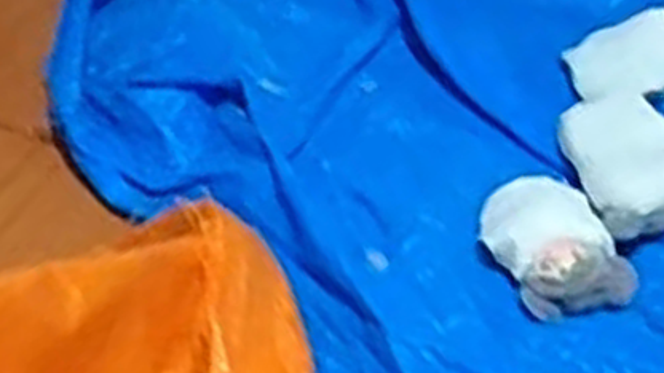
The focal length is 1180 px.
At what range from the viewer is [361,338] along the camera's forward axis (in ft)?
3.878

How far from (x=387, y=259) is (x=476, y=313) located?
4.96 inches

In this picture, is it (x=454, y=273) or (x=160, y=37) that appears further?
(x=160, y=37)

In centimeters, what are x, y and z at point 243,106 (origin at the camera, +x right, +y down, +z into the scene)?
(-10.5, -9.6, 142.4)

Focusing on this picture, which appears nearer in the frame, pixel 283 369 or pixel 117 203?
pixel 283 369

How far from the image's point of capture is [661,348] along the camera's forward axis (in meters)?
1.153

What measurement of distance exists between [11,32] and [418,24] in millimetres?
608

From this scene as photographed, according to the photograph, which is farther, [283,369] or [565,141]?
[565,141]

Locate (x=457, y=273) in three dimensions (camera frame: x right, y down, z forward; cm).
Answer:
(13.1, 9.1, 123.6)

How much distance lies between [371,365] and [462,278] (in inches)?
5.62

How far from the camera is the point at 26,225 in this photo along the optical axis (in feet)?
4.610

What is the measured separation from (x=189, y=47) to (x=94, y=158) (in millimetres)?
220

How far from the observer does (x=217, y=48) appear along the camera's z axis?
5.094ft

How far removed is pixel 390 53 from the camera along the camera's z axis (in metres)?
1.477

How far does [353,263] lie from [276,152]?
0.169 m

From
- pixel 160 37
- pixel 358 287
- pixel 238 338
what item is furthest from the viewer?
pixel 160 37

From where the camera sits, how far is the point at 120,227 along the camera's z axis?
1331mm

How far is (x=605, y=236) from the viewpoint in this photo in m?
1.226

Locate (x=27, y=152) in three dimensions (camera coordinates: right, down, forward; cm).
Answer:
(-37.0, -4.3, 149.6)

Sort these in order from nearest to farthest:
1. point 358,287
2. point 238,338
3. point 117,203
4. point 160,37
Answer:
point 238,338, point 358,287, point 117,203, point 160,37

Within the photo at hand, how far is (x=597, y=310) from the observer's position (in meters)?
1.191

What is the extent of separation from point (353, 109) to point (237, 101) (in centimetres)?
14.2

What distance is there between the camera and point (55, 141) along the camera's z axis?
1.487m
